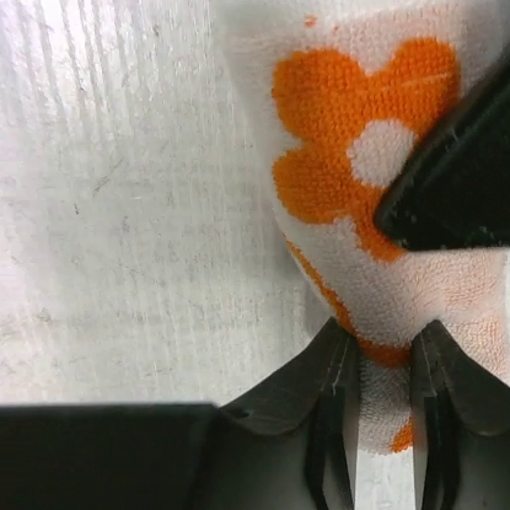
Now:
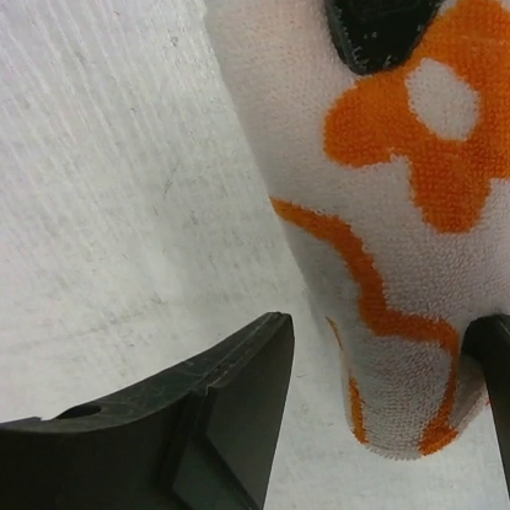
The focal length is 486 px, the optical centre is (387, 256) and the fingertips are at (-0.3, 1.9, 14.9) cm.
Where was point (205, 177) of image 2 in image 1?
[152, 181]
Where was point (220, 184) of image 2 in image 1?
[168, 192]
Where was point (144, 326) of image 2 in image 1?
[15, 349]
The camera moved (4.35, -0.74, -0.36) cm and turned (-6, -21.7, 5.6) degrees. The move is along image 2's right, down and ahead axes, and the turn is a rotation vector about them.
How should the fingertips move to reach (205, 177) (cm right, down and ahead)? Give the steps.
In image 1: (152, 181)
Lens distortion: small
With the camera's turn undone = (152, 181) rotated by (6, 21.7, -5.6) degrees = (342, 151)
Parallax in x = 342 - 205 = 137 px
Pixels from centre = 342 - 387 = -45 px
Depth = (focal length × move right - pixels from centre × move ahead) / parallax = (486 × 4.35 - (-45) × (-0.36)) / 137 = (2114.1 - 16.2) / 137 = 2097.9 / 137 = 15.3 cm
Right of the camera = (x - centre x) × depth / focal length = (205 - 387) × 15.3 / 486 = -5.7 cm
Down from the camera = (y - centre y) × depth / focal length = (177 - 256) × 15.3 / 486 = -2.5 cm
Offset = (right, down, depth) - fingertips = (-5.7, -2.5, 15.3) - (-0.3, 1.9, 14.9) = (-5.4, -4.4, 0.4) cm
If I closed now, would that point be between the fingertips? no
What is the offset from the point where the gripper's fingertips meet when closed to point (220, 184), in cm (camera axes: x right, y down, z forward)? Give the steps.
In image 1: (168, 192)
Lens distortion: small
With the camera's turn undone = (168, 192) rotated by (6, 21.7, -5.6) degrees = (356, 159)
Parallax in x = 356 - 220 = 136 px
Pixels from centre = 356 - 387 = -31 px
Depth = (focal length × move right - pixels from centre × move ahead) / parallax = (486 × 4.35 - (-31) × (-0.36)) / 136 = (2114.1 - 11.16) / 136 = 2102.94 / 136 = 15.5 cm
Right of the camera = (x - centre x) × depth / focal length = (220 - 387) × 15.5 / 486 = -5.3 cm
Down from the camera = (y - centre y) × depth / focal length = (184 - 256) × 15.5 / 486 = -2.3 cm
Offset = (right, down, depth) - fingertips = (-5.3, -2.3, 15.5) - (-0.3, 1.9, 14.9) = (-5.0, -4.2, 0.6) cm
If I closed now, would that point be between the fingertips? no
